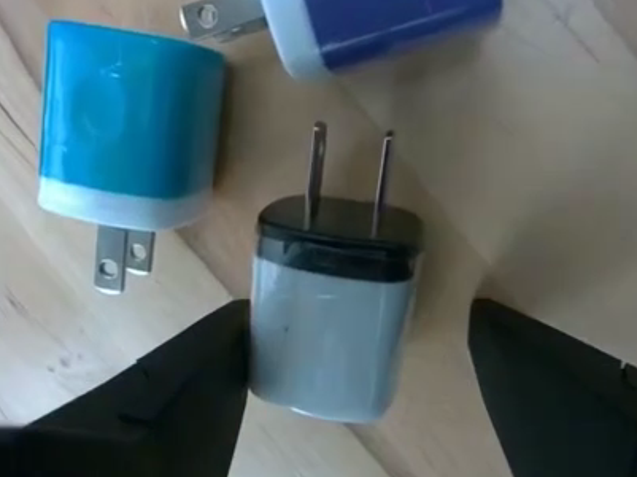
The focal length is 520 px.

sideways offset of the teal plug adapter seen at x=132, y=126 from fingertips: 0.040 meters left
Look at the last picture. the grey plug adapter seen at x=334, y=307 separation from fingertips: 0.033 meters
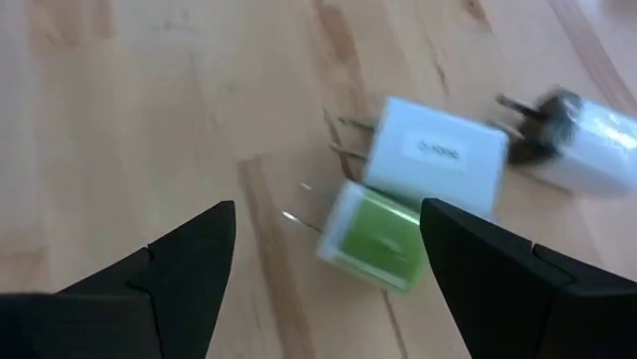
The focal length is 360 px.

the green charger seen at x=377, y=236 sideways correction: 0.014 meters right
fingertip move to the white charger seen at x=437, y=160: 0.037 meters right; 0.010 meters up; 0.024 meters forward
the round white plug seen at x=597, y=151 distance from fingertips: 0.094 meters
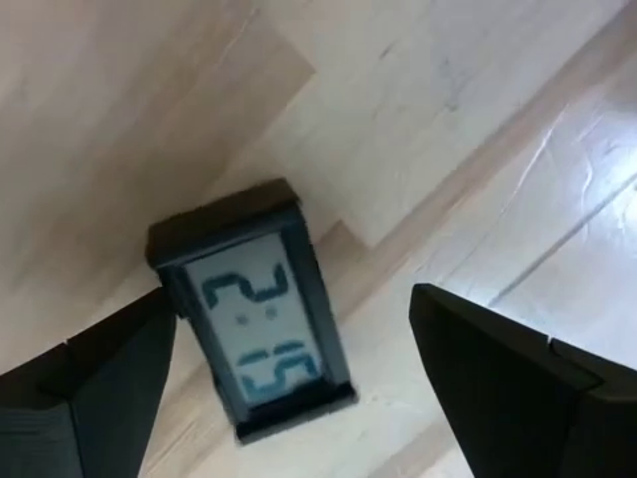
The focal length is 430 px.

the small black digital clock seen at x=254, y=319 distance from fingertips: 0.016 meters
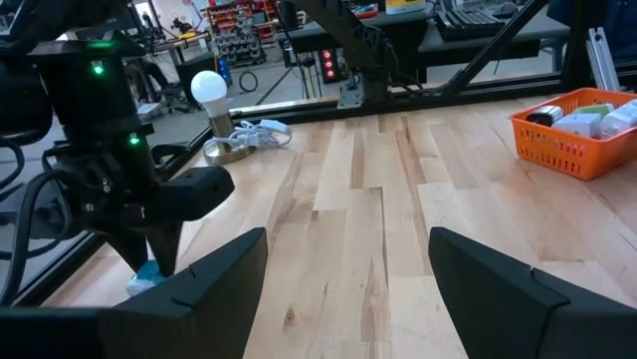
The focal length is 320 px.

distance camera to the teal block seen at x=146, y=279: 0.298 meters
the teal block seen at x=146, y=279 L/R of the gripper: Left
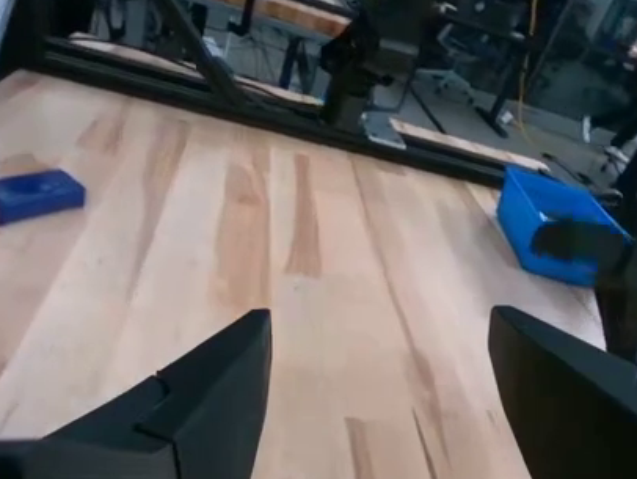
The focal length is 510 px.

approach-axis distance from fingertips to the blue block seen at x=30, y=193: 0.241 meters
